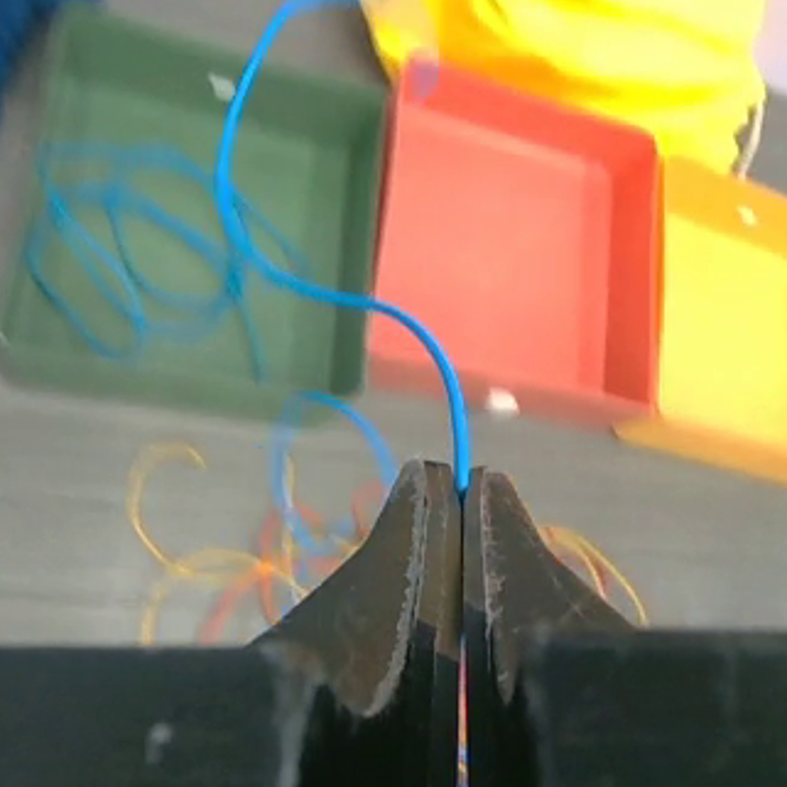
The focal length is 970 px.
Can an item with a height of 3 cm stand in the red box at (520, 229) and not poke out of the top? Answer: Yes.
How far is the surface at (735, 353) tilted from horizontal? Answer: About 0 degrees.
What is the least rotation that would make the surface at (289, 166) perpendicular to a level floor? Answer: About 89 degrees.
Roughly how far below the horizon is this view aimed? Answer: About 63 degrees.
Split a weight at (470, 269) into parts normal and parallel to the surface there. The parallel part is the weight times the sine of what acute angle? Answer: About 5 degrees.
